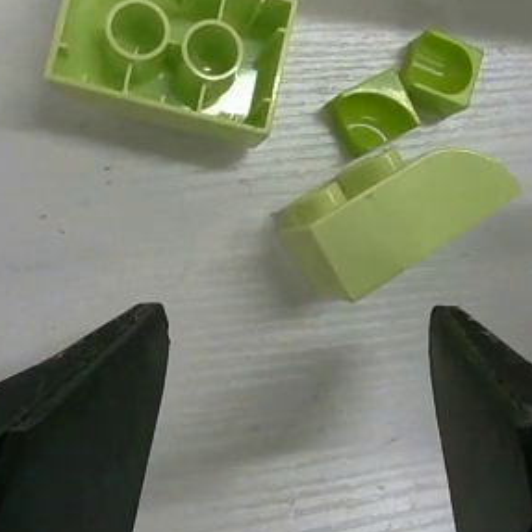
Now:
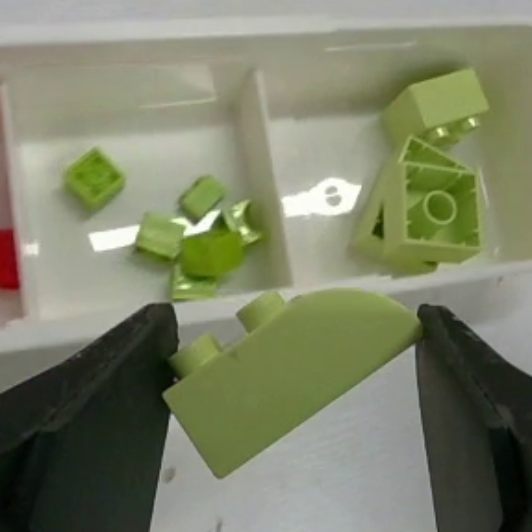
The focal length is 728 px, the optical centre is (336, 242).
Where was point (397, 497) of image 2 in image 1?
out of view
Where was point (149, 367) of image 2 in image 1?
on the gripper
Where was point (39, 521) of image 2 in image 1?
on the gripper
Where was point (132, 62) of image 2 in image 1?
out of view
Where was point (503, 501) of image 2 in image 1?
on the gripper
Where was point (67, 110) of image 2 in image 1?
out of view
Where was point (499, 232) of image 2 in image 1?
out of view
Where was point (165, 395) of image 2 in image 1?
on the gripper
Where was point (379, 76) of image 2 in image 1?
out of view
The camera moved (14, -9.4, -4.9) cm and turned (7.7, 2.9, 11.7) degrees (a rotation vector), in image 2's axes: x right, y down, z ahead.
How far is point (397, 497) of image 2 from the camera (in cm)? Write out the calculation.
In image 1: out of view, so can't triangulate
Depth by eye ≈ 28.8 cm
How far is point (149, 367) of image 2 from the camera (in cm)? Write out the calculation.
In image 1: it moves with the camera, so can't triangulate
Depth by eye ≈ 12.6 cm
